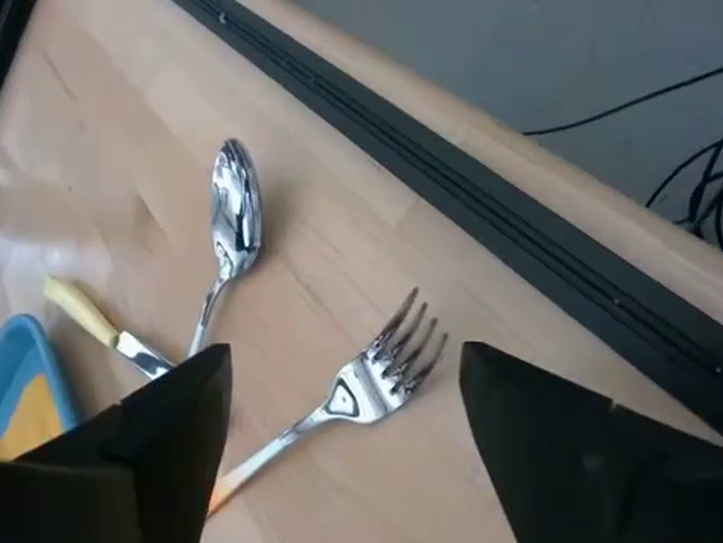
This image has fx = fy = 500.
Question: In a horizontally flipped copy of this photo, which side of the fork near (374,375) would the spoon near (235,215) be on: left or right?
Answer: Right

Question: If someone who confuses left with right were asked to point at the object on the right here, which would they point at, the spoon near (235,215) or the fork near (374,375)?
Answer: The spoon

